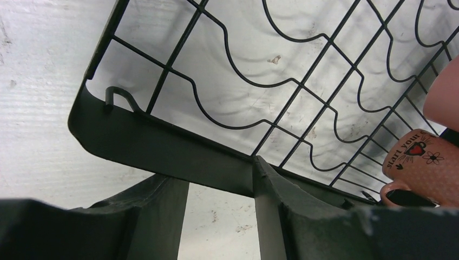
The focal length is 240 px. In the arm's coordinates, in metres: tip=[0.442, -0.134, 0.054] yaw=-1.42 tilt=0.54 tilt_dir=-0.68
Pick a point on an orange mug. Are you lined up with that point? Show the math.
Orange mug: pixel (421, 161)
Where the gripper would land: (206, 139)
Gap right in the image: about 0.222 m
Gap up in the image: about -0.058 m
Image right, in the arm's axes = (cos(yaw), sin(yaw)) = (cos(-1.42), sin(-1.42)) = (0.150, -0.989)
Image up, in the arm's axes = (-sin(yaw), cos(yaw)) = (0.989, 0.150)
Move = gap right * image right + gap up * image up = 0.222 * (0.150, -0.989) + (-0.058) * (0.989, 0.150) = (-0.024, -0.228) m
Goal = tip + move = (0.442, -0.134) + (-0.024, -0.228) = (0.418, -0.362) m
Length of the move = sqrt((-0.024)^2 + (-0.228)^2) = 0.229 m
Lined up (within 0.02 m)? 0.229 >= 0.02, so no
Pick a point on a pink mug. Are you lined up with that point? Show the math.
Pink mug: pixel (440, 108)
Where the gripper would land: (206, 139)
Gap right in the image: about 0.234 m
Gap up in the image: about -0.004 m
Image right, in the arm's axes = (cos(yaw), sin(yaw)) = (cos(-1.42), sin(-1.42)) = (0.150, -0.989)
Image up, in the arm's axes = (-sin(yaw), cos(yaw)) = (0.989, 0.150)
Move = gap right * image right + gap up * image up = 0.234 * (0.150, -0.989) + (-0.004) * (0.989, 0.150) = (0.031, -0.232) m
Goal = tip + move = (0.442, -0.134) + (0.031, -0.232) = (0.473, -0.366) m
Length of the move = sqrt(0.031^2 + (-0.232)^2) = 0.234 m
Lined up (within 0.02 m)? 0.234 >= 0.02, so no
